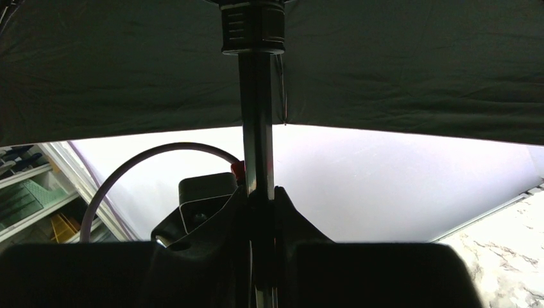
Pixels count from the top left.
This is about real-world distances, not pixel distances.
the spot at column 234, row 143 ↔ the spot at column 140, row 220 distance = 31.2 cm.
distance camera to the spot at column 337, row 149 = 73.3 cm.
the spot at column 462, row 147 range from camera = 71.5 cm.
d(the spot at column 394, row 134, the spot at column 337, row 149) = 15.1 cm.
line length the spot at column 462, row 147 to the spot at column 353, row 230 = 36.0 cm.
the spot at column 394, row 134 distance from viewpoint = 71.8 cm.
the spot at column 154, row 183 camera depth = 70.6 cm.
